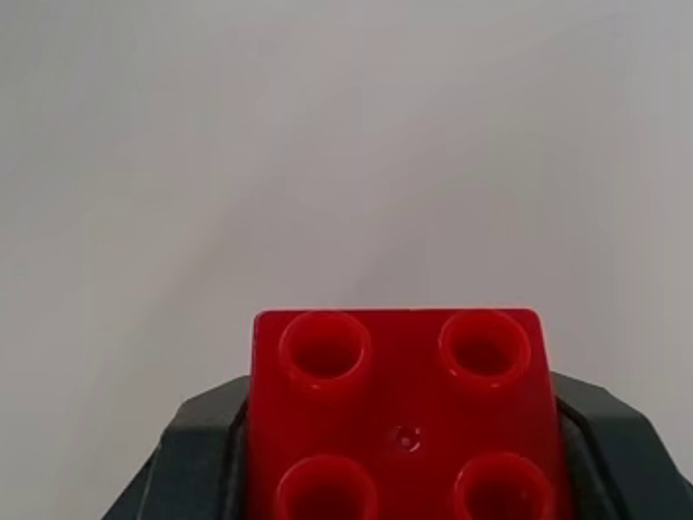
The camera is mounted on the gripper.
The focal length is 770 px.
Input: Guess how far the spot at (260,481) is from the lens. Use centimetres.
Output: 7.2 cm.
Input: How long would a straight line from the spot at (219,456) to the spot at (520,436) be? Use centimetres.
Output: 2.9 cm.
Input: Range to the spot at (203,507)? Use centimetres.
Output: 6.4 cm.
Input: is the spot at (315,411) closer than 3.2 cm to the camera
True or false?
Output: False.
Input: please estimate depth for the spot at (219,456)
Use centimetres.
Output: 7.0 cm.
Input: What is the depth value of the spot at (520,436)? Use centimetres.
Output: 7.4 cm.
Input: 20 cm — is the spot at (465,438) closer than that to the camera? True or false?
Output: True.
